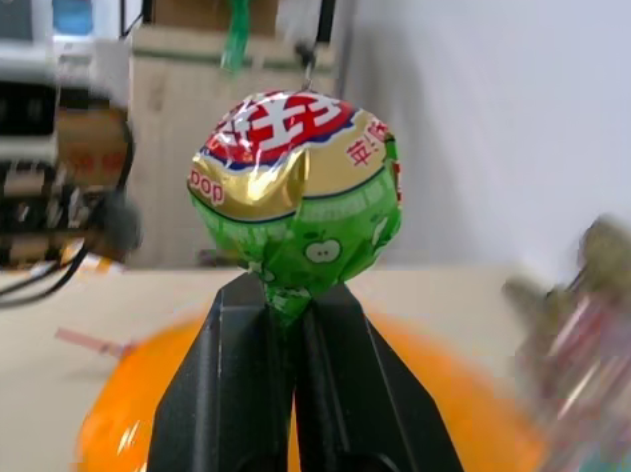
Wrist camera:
Tell me how wide the green-wrapped lollipop at [298, 190] is. 0.029 metres
What's the distance to the green-wrapped lollipop at [298, 190] from the camera position? 0.067 metres
